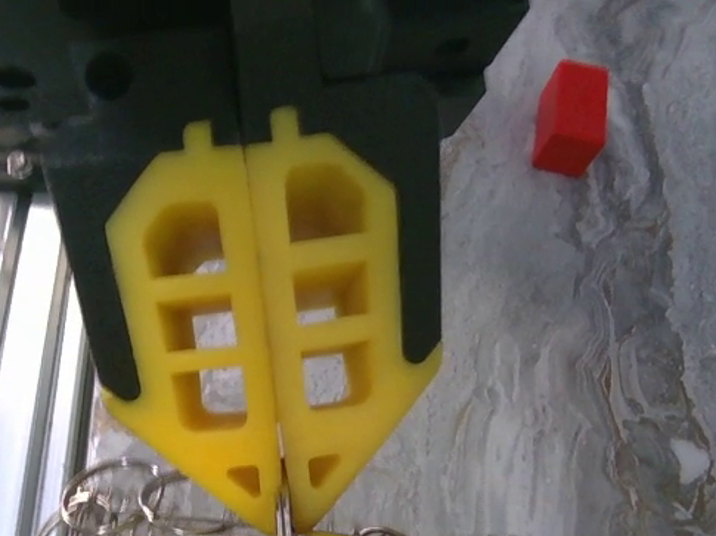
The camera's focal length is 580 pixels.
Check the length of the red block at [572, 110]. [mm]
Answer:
65 mm
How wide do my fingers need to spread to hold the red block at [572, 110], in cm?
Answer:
3.8 cm
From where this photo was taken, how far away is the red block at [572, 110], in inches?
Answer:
12.8 in
